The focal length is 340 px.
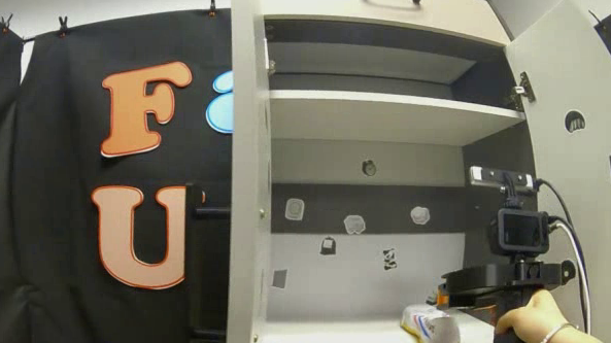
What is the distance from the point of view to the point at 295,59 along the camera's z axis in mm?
650

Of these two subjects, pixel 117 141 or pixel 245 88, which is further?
pixel 117 141

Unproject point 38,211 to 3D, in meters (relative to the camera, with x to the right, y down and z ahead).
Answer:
(-0.739, 0.114, 0.695)

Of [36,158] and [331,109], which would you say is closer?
[331,109]

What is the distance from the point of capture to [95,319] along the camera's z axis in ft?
2.384

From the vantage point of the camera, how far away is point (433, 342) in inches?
15.93

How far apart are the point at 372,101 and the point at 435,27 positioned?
234mm

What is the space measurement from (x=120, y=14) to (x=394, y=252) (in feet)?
4.263

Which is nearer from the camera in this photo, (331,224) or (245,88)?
(245,88)

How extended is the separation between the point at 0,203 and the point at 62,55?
60.1cm

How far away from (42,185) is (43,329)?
498mm

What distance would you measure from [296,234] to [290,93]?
332 millimetres

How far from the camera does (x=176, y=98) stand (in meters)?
0.843

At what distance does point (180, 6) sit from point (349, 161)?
3.099 ft

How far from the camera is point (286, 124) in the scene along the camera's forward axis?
23.16 inches

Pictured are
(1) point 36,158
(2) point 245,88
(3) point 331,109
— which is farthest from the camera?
(1) point 36,158

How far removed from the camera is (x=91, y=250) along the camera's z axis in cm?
75.1

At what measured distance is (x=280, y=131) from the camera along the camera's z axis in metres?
0.633

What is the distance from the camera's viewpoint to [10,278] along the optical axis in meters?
0.574

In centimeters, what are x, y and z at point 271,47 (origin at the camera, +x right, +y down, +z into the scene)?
(-5.0, -27.0, 59.6)

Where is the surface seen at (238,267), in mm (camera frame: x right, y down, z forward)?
(-36, 61, 176)

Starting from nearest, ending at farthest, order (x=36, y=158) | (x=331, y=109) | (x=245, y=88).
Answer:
(x=245, y=88) < (x=331, y=109) < (x=36, y=158)

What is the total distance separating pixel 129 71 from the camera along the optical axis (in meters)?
0.841
